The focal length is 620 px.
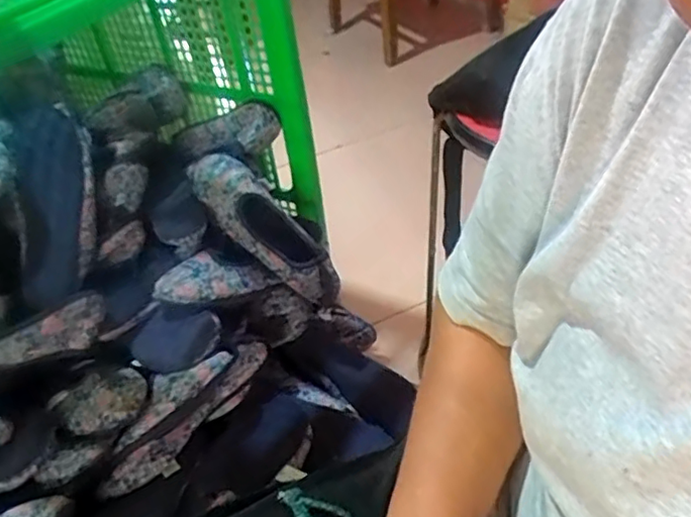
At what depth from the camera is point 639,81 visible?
26.3 cm

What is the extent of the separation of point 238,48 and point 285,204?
0.268 m

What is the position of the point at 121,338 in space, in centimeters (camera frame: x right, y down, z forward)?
(-28.8, 10.3, 80.2)

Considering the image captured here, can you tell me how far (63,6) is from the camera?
0.560 m

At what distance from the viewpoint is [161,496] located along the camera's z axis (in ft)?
2.312

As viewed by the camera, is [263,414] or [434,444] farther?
[263,414]

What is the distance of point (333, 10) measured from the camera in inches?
83.73

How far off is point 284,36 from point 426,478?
0.621m

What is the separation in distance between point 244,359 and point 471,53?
1951mm

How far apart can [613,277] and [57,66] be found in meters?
0.990

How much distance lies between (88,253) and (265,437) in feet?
1.116

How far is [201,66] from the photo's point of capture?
0.963m

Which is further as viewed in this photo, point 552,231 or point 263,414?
point 263,414

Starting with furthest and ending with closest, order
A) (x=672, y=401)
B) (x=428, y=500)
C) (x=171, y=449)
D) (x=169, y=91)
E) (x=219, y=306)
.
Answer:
1. (x=169, y=91)
2. (x=219, y=306)
3. (x=171, y=449)
4. (x=428, y=500)
5. (x=672, y=401)

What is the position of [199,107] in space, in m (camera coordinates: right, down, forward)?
(-0.229, -0.237, 0.979)

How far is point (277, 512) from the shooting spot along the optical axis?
16.48 inches

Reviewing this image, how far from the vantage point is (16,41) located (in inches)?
20.91

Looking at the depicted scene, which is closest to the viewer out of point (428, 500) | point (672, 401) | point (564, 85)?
point (672, 401)

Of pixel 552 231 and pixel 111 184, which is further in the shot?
pixel 111 184

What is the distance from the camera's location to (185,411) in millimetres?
740

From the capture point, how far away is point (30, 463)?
0.676 m

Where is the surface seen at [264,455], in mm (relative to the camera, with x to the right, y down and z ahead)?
(-96, 233, 736)

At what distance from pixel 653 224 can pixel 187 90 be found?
0.840 m
